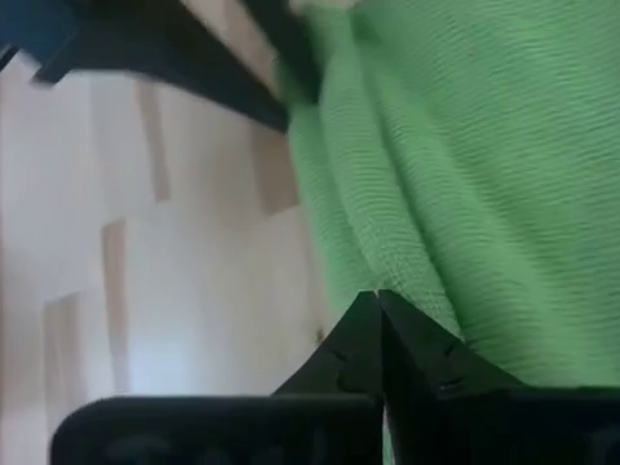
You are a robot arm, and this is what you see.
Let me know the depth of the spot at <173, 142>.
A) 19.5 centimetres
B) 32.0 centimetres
A
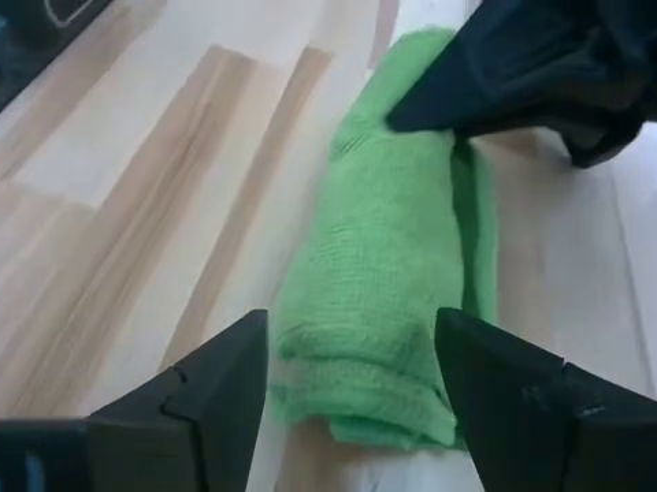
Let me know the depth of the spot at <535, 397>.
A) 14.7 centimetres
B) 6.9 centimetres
B
